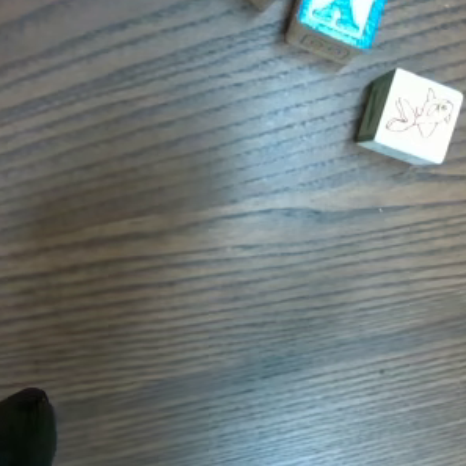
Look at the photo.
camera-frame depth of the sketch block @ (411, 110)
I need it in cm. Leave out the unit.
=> 20.1
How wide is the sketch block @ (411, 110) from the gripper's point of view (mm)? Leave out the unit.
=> 37
